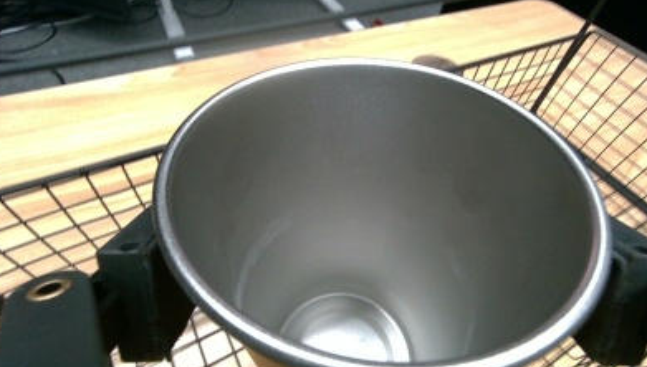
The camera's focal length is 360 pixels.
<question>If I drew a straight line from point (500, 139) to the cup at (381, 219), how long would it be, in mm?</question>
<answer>Estimated: 50 mm.</answer>
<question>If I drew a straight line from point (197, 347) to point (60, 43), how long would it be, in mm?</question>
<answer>Estimated: 1682 mm.</answer>
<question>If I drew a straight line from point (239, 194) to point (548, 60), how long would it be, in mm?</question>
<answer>Estimated: 395 mm.</answer>
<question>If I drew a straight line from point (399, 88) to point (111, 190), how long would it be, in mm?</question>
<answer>Estimated: 196 mm.</answer>
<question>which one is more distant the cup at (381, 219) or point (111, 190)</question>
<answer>Point (111, 190), it's more distant.</answer>
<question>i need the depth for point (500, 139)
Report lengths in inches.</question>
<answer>It's about 3.3 in away.</answer>
